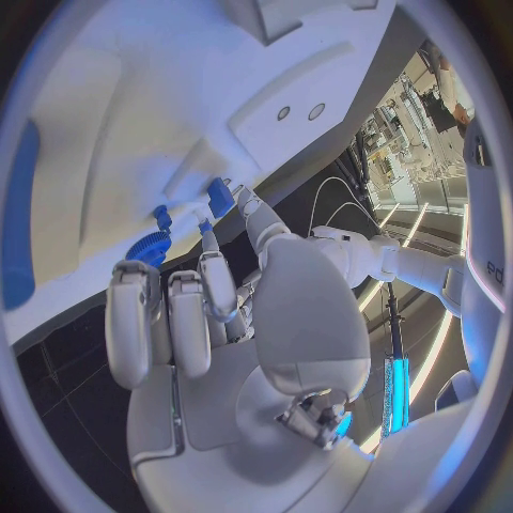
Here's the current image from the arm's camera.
Please tell me the depth of the short block @ (219, 197) as seen from the camera. Report lengths in cm. No need to be exact. 13
In this image, is the short block @ (219, 197) narrower than 1cm? Answer yes or no. no
